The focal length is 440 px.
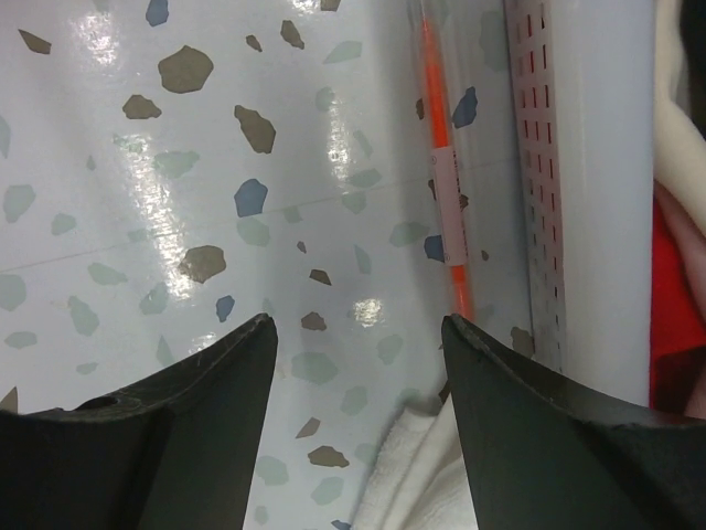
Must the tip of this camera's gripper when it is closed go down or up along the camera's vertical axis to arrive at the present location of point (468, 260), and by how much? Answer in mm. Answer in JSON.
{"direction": "up", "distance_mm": 23}

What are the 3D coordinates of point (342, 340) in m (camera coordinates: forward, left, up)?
(0.193, 0.009, -0.030)

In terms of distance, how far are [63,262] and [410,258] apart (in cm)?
13.8

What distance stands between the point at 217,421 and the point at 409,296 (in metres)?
0.113

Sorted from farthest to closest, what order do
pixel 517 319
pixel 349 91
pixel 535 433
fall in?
pixel 517 319 → pixel 349 91 → pixel 535 433

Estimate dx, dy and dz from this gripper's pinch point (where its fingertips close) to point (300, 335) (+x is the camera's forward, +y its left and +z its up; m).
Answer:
(0.040, 0.025, -0.010)

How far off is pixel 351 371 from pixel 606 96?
0.154 meters

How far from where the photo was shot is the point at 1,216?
0.158 metres

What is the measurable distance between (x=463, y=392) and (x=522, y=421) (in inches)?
1.77

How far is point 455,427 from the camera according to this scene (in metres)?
0.199

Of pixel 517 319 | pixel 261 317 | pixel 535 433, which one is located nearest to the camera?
pixel 535 433

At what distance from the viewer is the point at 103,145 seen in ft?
0.511

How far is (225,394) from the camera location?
3.89 inches

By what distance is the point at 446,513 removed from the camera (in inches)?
7.72

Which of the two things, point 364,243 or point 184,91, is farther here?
point 364,243

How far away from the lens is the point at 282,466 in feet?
0.681

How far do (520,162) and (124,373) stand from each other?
0.189 metres

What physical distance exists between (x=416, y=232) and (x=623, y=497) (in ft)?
0.450

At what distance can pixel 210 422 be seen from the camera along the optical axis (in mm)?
89

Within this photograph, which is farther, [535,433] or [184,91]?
[184,91]

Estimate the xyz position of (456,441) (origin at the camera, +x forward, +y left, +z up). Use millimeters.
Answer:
(198, -43, -77)

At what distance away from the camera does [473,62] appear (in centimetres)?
16.7

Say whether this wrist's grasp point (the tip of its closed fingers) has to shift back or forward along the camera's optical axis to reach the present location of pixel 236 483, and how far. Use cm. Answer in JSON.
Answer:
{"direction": "back", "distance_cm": 4.2}

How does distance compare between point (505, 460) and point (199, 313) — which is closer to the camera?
point (505, 460)

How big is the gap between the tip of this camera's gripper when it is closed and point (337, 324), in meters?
0.042

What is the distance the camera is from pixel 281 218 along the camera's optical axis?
17.3 cm

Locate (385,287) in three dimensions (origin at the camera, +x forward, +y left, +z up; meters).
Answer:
(0.189, -0.010, -0.007)
